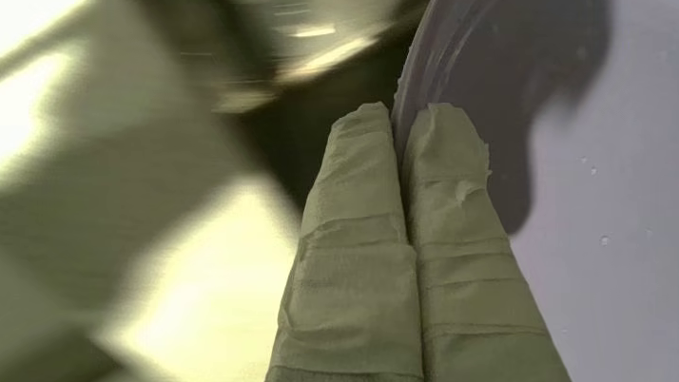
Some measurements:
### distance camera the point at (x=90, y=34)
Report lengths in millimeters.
199 mm

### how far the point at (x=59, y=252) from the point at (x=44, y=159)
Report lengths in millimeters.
45 mm

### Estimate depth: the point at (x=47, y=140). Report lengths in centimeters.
21.5 cm

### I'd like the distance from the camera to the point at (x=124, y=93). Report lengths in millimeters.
214 mm

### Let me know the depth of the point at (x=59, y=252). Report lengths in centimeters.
24.5 cm

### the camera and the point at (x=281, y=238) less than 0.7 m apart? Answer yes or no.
yes

